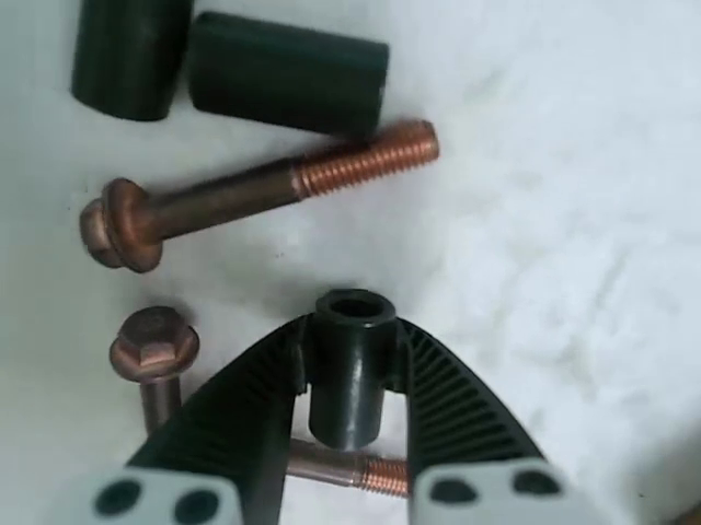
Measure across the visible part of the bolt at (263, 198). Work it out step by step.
Actual size ≈ 7.2 cm
Endpoints: (81, 235), (384, 175)
Size in the image = √((384 − 81)² + (235 − 175)²) = 309 px
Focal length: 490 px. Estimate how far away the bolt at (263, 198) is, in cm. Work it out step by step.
Distance = focal length × actual size ÷ size in the image = 490 × 7.2 ÷ 309 = 11.4 cm
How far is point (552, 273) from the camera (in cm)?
12.2
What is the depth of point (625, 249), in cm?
11.8
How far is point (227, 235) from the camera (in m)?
0.13
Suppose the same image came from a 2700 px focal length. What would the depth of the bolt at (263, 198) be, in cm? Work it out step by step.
Distance = focal length × actual size ÷ size in the image = 2700 × 7.2 ÷ 309 = 62.9 cm
